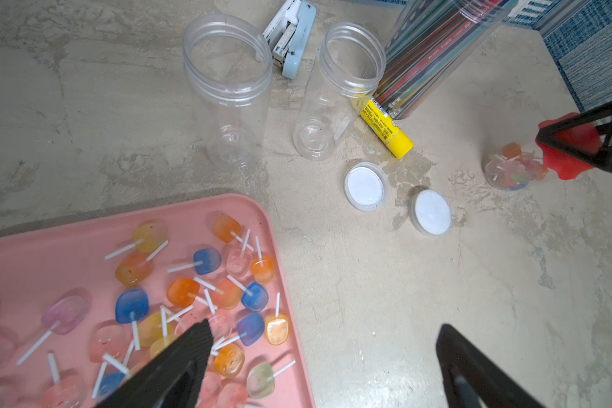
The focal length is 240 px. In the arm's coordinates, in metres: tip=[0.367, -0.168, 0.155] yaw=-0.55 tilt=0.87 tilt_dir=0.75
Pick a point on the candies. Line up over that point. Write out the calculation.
Candies: at (514, 165)
Where the gripper would land: (282, 315)
Gap right in the picture ≈ 0.294 m
Gap up in the picture ≈ 0.167 m
Picture right, in the arm's axes = (cos(yaw), sin(yaw)) = (cos(-0.55), sin(-0.55)) = (0.853, -0.523)
Picture up, in the arm's axes = (-sin(yaw), cos(yaw)) = (0.523, 0.853)
Move = gap right × picture right + gap up × picture up = 0.294 × (0.853, -0.523) + 0.167 × (0.523, 0.853) = (0.338, -0.011) m
Goal = tip + move = (0.367, -0.168) + (0.338, -0.011) = (0.705, -0.179) m
Length of the move = √(0.338² + (-0.011)²) = 0.338 m
Lined up before moving (within 0.02 m)? 0.338 ≥ 0.02, so no
